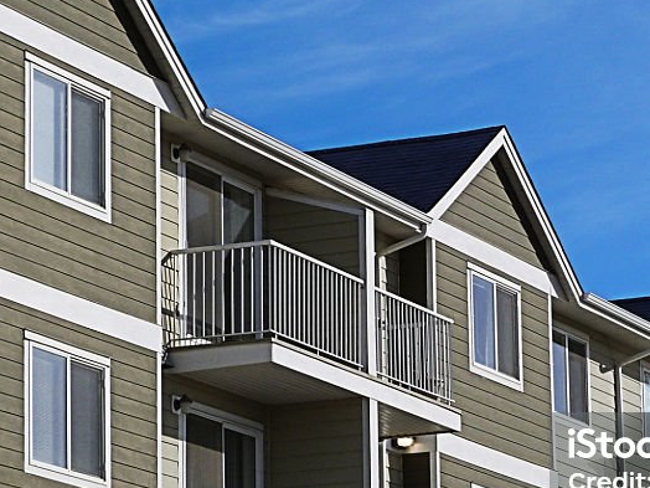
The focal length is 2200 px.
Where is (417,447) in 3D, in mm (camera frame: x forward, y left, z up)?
(30769, -1291, -2846)

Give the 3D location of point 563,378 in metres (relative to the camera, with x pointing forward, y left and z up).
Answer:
(36.22, -3.94, -2.21)

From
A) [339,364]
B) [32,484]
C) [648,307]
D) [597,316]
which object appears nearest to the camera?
[32,484]

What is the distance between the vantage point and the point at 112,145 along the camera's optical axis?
2539 centimetres

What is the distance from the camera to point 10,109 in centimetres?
2366

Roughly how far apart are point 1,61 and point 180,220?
4.51 m

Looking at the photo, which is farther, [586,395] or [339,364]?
[586,395]

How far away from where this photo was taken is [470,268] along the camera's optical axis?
32.7 m

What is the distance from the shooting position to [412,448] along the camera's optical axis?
101 feet

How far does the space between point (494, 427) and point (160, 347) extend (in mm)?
8310

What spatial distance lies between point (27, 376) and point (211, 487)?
4.98m

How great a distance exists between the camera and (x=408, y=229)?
102 feet

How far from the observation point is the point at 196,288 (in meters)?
26.9

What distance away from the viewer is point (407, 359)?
2982 cm

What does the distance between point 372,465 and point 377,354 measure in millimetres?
1617

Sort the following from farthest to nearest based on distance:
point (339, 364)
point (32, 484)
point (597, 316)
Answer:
point (597, 316) → point (339, 364) → point (32, 484)

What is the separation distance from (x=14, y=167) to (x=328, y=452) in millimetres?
6937

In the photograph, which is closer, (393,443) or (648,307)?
(393,443)

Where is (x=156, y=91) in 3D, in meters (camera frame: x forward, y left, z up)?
(26.33, 1.99, 1.81)

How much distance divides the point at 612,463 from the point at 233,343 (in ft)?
41.1

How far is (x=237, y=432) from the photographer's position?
28.4 meters

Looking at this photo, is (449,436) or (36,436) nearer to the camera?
(36,436)

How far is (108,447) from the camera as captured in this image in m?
24.4
